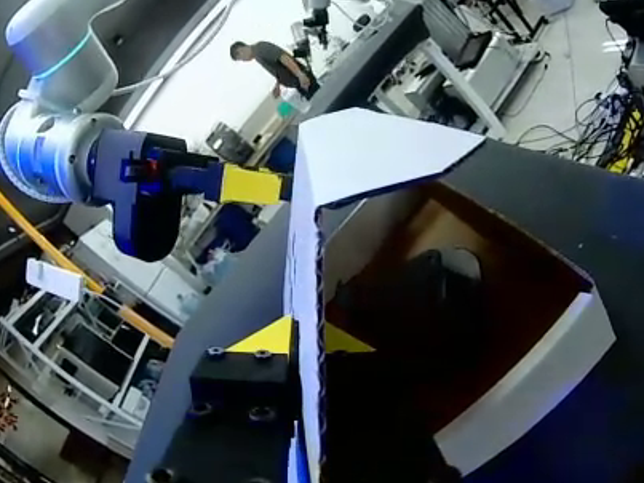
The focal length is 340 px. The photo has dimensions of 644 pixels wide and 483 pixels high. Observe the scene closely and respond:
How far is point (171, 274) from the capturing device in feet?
14.289

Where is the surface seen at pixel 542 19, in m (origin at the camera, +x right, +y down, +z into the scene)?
(1.524, -1.400, 1.533)

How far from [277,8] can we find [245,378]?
17.200 feet

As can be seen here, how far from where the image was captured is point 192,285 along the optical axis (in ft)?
14.766

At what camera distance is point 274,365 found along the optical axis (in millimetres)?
83

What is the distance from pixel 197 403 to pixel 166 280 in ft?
15.011

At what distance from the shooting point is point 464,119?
1.687 metres

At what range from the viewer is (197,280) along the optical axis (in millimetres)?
4560

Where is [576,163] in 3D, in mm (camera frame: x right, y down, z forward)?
(140, -37, 143)

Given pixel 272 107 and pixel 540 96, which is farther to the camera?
pixel 272 107

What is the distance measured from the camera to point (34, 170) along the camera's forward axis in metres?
0.258

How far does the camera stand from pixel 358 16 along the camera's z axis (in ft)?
11.185

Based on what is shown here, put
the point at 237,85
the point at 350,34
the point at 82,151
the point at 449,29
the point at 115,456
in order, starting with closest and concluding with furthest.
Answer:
the point at 82,151, the point at 449,29, the point at 115,456, the point at 350,34, the point at 237,85

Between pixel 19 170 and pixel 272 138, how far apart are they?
414.0cm

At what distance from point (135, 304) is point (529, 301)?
4.295 meters

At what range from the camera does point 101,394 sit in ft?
7.715

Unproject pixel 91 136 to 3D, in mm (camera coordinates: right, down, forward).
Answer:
(-218, -93, 254)

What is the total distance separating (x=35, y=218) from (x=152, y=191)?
16.370ft

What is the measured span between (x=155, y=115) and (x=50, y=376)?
3839 millimetres

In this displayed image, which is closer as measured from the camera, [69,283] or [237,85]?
[69,283]

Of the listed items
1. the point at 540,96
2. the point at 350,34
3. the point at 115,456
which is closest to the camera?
the point at 540,96

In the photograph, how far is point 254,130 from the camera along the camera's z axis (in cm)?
445.6
